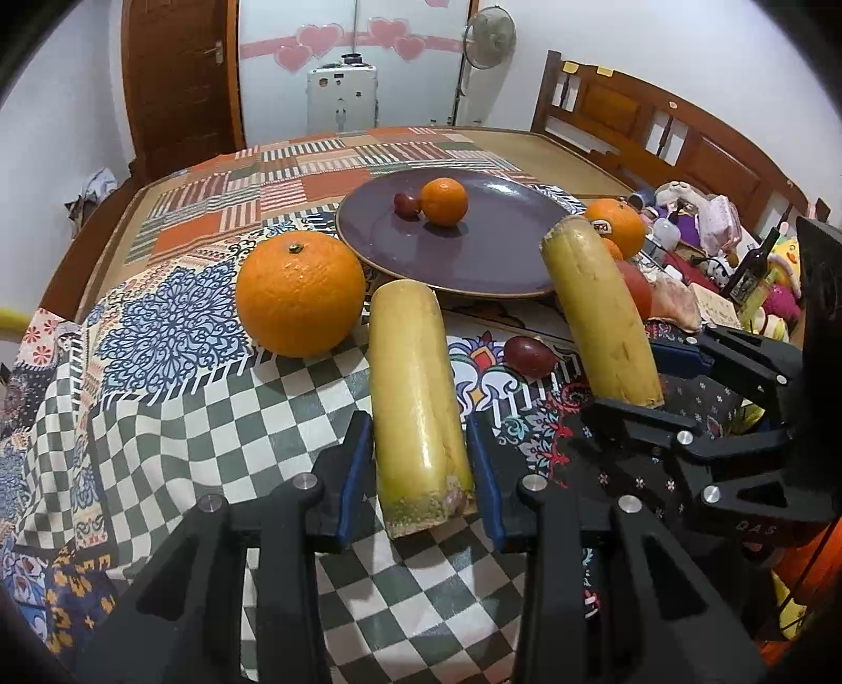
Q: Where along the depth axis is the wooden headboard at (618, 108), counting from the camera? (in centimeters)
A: about 94.0 cm
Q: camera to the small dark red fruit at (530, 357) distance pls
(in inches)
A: about 6.1 in
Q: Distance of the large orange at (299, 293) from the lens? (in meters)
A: about 0.129 m
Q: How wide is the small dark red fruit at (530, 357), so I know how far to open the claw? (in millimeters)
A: about 20 mm
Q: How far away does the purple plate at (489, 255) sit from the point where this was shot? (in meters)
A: about 0.219 m
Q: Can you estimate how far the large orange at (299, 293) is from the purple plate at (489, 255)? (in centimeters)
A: about 14.0 cm
